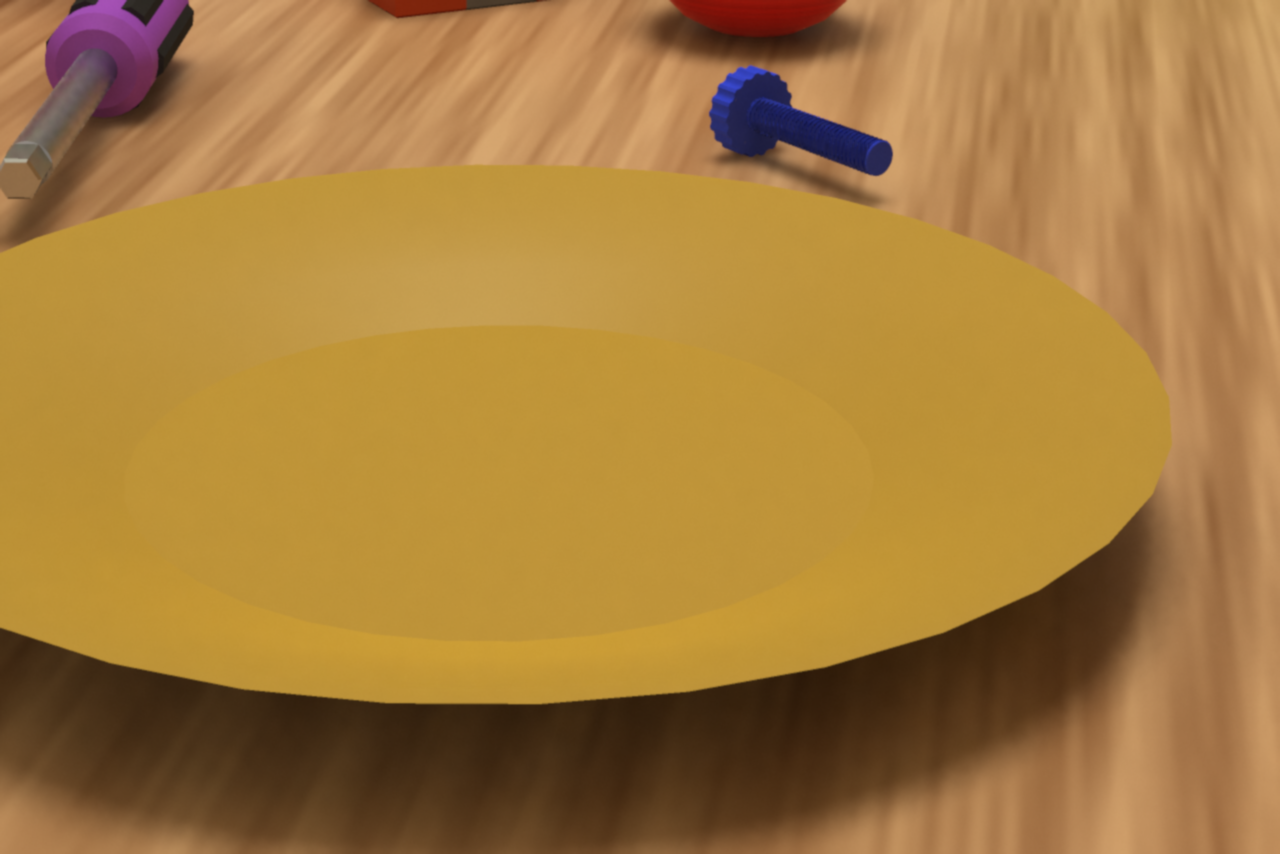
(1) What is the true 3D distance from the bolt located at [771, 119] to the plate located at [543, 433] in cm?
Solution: Around 15.8 cm.
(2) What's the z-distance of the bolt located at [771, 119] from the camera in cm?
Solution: Around 54.6 cm.
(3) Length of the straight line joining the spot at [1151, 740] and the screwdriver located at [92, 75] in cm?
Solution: Around 31.1 cm.
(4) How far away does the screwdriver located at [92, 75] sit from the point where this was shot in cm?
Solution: Around 55.0 cm.
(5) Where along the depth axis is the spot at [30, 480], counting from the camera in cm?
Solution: Around 37.9 cm.
